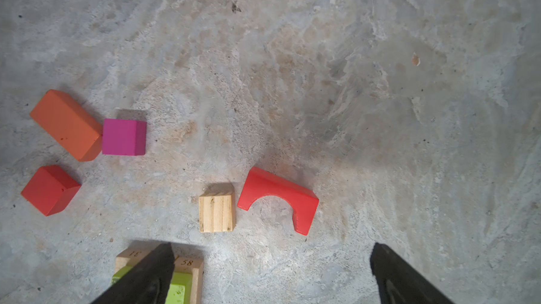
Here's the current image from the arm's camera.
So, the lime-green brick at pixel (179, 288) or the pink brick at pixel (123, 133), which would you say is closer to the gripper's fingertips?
the lime-green brick
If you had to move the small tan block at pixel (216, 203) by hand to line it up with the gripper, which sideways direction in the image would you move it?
right
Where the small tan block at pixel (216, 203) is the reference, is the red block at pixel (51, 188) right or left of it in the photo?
left
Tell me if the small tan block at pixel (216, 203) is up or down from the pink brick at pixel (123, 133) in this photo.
down
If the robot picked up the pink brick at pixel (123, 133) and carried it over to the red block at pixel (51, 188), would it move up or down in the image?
down
